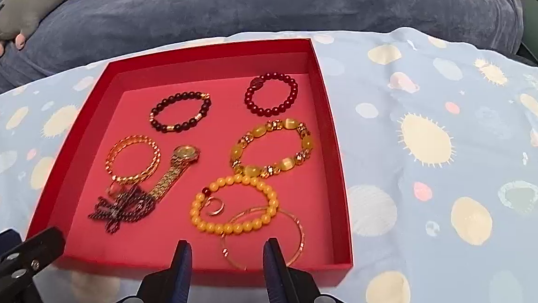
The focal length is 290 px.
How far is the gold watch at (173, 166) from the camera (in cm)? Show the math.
Physical size ≈ 5.8 cm
Edge pixels: (150, 193), (193, 146)
Size in the image = √((193 − 150)² + (193 − 146)²) = 64 px
Distance = focal length × physical size ÷ size in the image = 290 × 5.8 ÷ 64 = 26.3 cm
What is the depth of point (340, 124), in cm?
26.3
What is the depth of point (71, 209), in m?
0.25
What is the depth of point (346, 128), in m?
0.26
